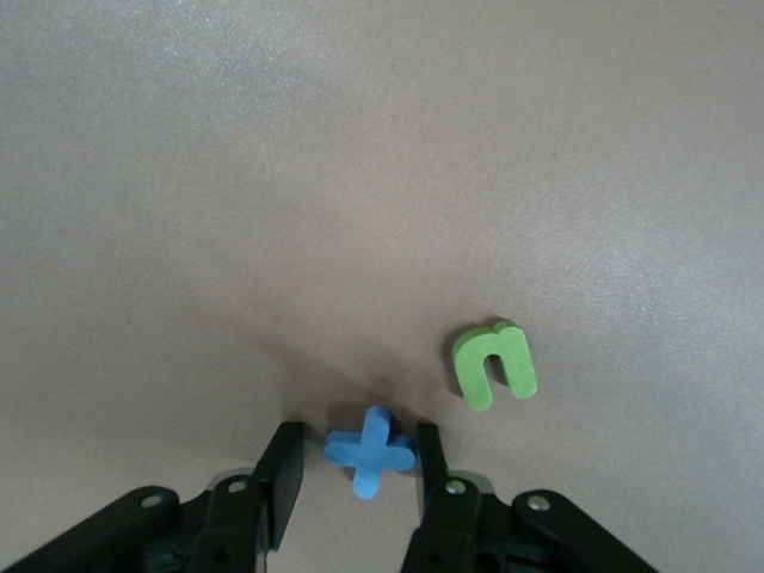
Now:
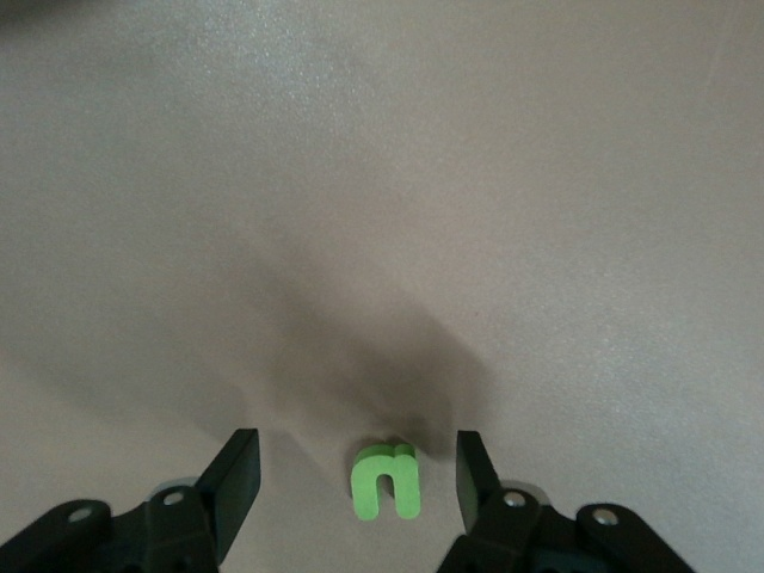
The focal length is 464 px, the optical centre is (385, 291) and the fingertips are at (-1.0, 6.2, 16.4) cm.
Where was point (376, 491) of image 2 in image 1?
[486, 375]
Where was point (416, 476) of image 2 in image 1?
[525, 349]
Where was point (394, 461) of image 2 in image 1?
[499, 337]
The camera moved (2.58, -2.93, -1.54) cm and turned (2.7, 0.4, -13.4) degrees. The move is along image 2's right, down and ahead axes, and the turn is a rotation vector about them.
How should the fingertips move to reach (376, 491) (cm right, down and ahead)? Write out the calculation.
Same point in image 1: (486, 375)
Lens distortion: small
With the camera's turn undone = (486, 375) rotated by (-2.7, -0.4, 13.4) degrees = (459, 419)
Parallax in x = 459 - 376 = 83 px
Pixels from centre = 459 - 385 = 74 px
Depth = (focal length · move right - pixels from centre · move ahead) / parallax = (464 · 2.58 - 74 · (-1.54)) / 83 = (1197.12 - (-113.96)) / 83 = 1311.08 / 83 = 15.8 cm
Right of the camera = (x - centre x) · depth / focal length = (376 - 385) · 15.8 / 464 = -0.3 cm
Down from the camera = (y - centre y) · depth / focal length = (491 - 291) · 15.8 / 464 = 6.8 cm
Offset = (right, down, depth) - fingertips = (-0.3, 6.8, 15.8) - (-1.0, 6.2, 16.4) = (0.7, 0.6, -0.6) cm
Would the fingertips close on that exact spot? yes
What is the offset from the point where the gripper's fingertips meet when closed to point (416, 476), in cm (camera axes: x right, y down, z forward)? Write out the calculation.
Same point in image 1: (525, 349)
Lens distortion: small
With the camera's turn undone = (525, 349) rotated by (-2.7, -0.4, 13.4) degrees = (503, 402)
Parallax in x = 503 - 416 = 87 px
Pixels from centre = 503 - 385 = 118 px
Depth = (focal length · move right - pixels from centre · move ahead) / parallax = (464 · 2.58 - 118 · (-1.54)) / 87 = (1197.12 - (-181.72)) / 87 = 1378.84 / 87 = 15.8 cm
Right of the camera = (x - centre x) · depth / focal length = (416 - 385) · 15.8 / 464 = 1.1 cm
Down from the camera = (y - centre y) · depth / focal length = (476 - 291) · 15.8 / 464 = 6.3 cm
Offset = (right, down, depth) - fingertips = (1.1, 6.3, 15.8) - (-1.0, 6.2, 16.4) = (2.1, 0.1, -0.6) cm
Would the fingertips close on that exact spot? maybe
